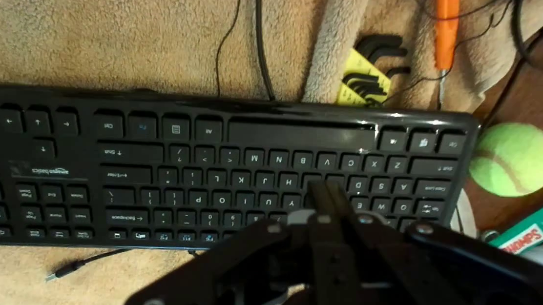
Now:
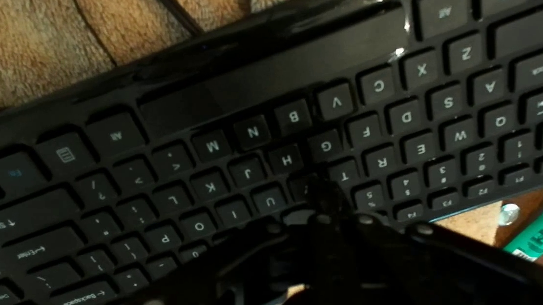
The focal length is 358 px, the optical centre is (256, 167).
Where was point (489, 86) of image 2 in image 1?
[403, 186]
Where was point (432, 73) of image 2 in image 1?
[378, 168]
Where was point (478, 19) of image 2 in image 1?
[407, 151]
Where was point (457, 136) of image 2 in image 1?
[380, 206]
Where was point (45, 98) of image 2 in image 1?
[181, 96]
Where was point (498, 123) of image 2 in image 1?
[402, 208]
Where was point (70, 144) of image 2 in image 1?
[181, 124]
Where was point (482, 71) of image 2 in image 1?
[402, 177]
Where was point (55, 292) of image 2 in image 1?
[110, 207]
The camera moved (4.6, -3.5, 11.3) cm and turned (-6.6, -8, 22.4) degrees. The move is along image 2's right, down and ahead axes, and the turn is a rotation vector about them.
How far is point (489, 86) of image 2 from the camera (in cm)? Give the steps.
Same point in image 1: (403, 186)
Lens distortion: small
Corrected for the turn = (403, 186) rotated by (6.6, 8, -22.4) degrees = (453, 73)
Parallax in x = 453 − 489 = -36 px
Pixels from centre = 453 − 256 = 197 px
Depth = (focal length × move right − pixels from centre × move ahead) / parallax = (358 × 4.6 − 197 × 11.3) / (-36) = (1646.8 − 2226.1) / (-36) = -579.3 / (-36) = 16.1 cm
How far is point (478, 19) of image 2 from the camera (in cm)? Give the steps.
Same point in image 1: (407, 151)
Lens distortion: small
Corrected for the turn = (407, 151) rotated by (6.6, 8, -22.4) degrees = (445, 35)
Parallax in x = 445 − 478 = -33 px
Pixels from centre = 445 − 256 = 189 px
Depth = (focal length × move right − pixels from centre × move ahead) / parallax = (358 × 4.6 − 189 × 11.3) / (-33) = (1646.8 − 2135.7) / (-33) = -488.9 / (-33) = 14.8 cm
